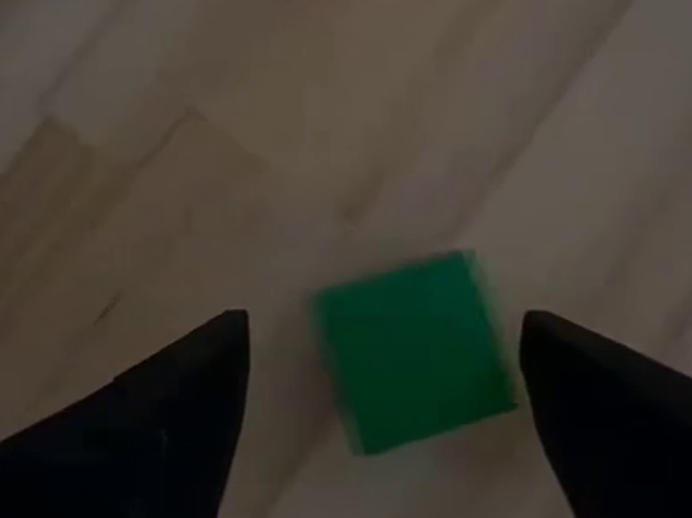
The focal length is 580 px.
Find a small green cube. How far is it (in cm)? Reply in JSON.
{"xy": [407, 331], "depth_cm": 9.8}
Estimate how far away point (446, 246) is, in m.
0.128
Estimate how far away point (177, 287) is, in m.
0.125
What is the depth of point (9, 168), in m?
0.125
